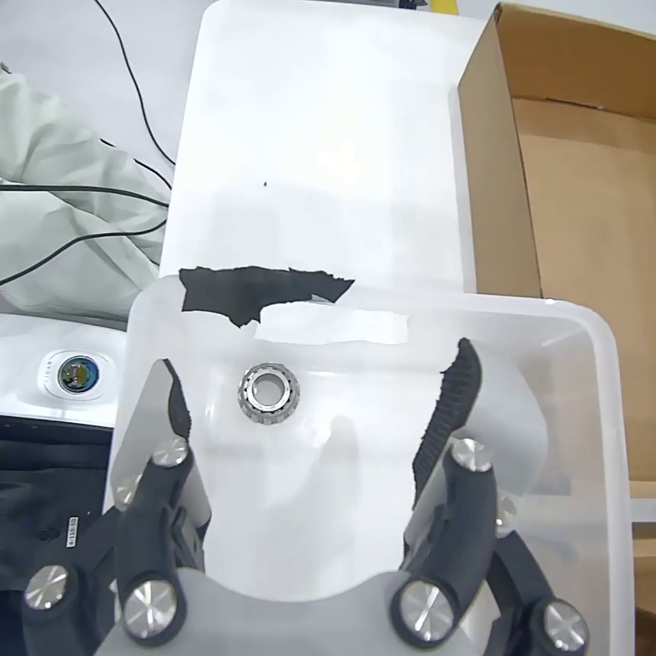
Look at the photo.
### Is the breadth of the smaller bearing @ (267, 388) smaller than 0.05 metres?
Yes

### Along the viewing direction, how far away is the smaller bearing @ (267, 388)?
I'd say 22.3 centimetres.

